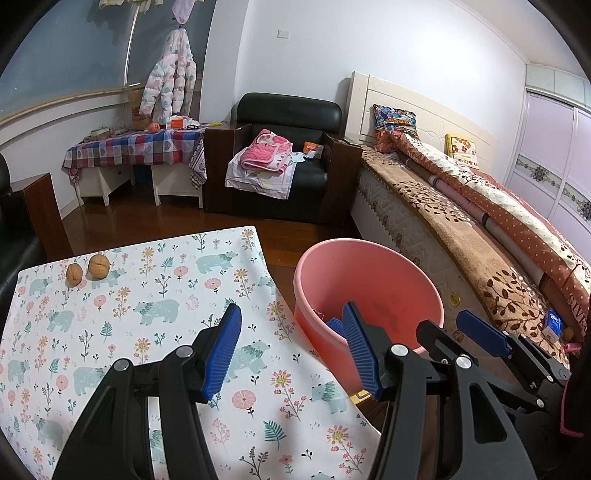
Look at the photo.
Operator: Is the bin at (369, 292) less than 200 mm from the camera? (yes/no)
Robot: No
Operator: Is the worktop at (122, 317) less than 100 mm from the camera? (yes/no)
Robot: No
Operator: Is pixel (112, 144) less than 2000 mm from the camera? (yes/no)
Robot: Yes
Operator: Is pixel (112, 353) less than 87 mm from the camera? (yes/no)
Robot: No
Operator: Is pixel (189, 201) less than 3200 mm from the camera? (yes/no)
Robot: Yes
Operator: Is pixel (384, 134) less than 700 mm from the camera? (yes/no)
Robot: No
